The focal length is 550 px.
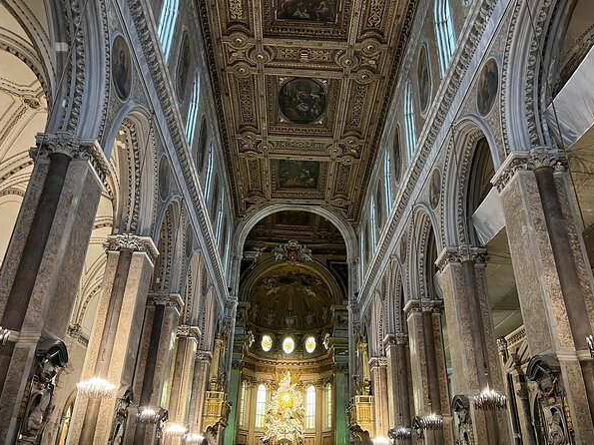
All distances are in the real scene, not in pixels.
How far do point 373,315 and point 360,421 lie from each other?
3802 mm

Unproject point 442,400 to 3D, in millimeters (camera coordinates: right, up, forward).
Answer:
(3370, -4120, 12645)

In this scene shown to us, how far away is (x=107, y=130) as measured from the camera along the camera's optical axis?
894 cm

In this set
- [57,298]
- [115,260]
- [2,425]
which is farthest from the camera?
[115,260]

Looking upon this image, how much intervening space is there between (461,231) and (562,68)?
3.68 m

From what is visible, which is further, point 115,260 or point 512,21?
point 115,260

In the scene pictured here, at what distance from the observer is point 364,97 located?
19.4 meters

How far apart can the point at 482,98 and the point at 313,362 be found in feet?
92.1

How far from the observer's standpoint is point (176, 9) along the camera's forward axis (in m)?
13.3

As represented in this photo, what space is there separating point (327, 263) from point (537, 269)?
23.7 meters

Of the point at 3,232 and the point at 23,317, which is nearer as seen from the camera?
the point at 23,317

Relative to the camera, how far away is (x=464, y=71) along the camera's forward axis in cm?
1100

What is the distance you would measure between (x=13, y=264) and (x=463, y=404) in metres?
7.82

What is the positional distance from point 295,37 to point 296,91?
2.79 meters

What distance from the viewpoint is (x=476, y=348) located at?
10.3 metres

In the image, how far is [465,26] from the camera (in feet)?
34.6

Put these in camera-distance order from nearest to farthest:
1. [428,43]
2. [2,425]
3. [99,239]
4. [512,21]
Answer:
[2,425] → [512,21] → [428,43] → [99,239]

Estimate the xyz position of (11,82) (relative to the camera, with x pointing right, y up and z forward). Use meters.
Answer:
(-6.45, 3.17, 12.61)

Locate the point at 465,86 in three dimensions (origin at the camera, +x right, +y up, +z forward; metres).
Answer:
(3.38, 2.73, 10.96)

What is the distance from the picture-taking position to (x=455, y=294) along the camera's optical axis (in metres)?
10.9

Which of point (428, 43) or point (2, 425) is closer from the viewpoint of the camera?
point (2, 425)

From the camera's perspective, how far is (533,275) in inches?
301

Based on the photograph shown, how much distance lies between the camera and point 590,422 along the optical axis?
644 centimetres
